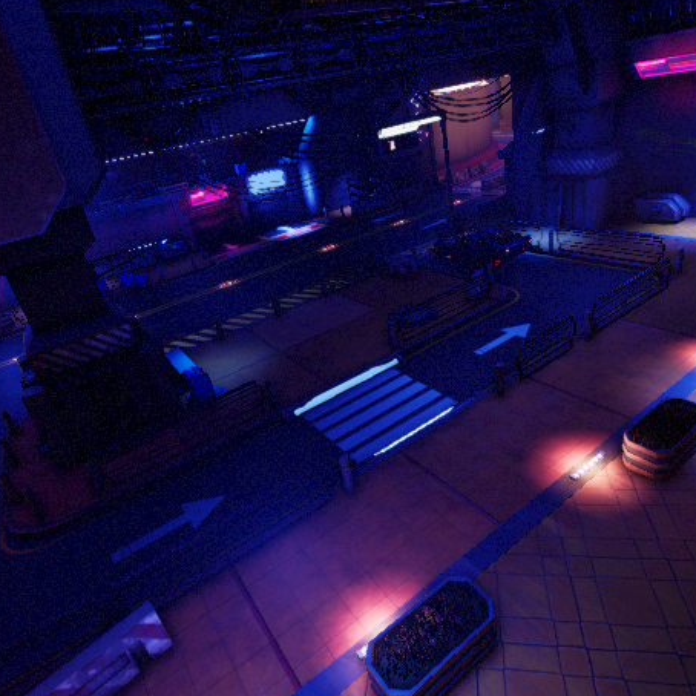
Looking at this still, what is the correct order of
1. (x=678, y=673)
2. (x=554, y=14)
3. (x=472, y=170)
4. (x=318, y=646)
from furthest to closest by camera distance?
(x=472, y=170), (x=554, y=14), (x=318, y=646), (x=678, y=673)

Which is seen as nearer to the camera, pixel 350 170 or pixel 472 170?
pixel 350 170

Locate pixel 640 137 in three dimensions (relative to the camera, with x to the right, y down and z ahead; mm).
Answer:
(15680, -11344, 25746)

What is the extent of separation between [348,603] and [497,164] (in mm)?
49254

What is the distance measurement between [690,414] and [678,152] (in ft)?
64.5

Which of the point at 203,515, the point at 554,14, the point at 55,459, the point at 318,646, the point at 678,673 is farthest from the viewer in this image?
the point at 554,14

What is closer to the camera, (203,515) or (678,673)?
(678,673)

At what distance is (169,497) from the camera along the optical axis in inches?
540

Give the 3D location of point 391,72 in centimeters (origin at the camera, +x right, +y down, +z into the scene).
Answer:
(200, -1252, 2174)

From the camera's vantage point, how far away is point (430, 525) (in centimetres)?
1100

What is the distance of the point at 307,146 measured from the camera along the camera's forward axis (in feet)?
132

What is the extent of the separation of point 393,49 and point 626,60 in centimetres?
1385

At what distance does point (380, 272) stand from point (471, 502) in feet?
54.5

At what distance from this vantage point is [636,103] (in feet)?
82.7

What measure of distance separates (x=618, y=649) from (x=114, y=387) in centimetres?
1435

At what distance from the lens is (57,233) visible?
45.8ft

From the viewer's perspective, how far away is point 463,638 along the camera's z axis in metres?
8.01

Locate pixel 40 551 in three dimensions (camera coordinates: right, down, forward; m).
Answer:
(-7.83, 5.15, 12.80)

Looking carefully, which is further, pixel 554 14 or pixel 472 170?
pixel 472 170

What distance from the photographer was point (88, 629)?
1052 centimetres

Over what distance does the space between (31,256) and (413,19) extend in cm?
1834

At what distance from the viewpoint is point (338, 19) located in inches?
357

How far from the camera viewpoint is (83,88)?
43.2 feet
